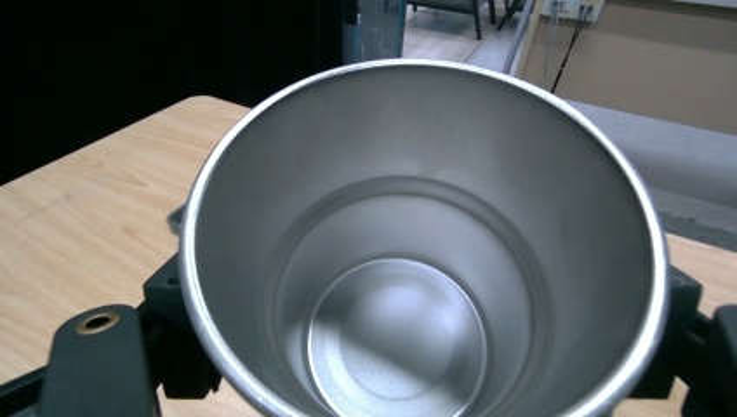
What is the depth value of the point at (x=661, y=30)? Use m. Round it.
It's 1.24 m away.
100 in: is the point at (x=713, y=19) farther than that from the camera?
no
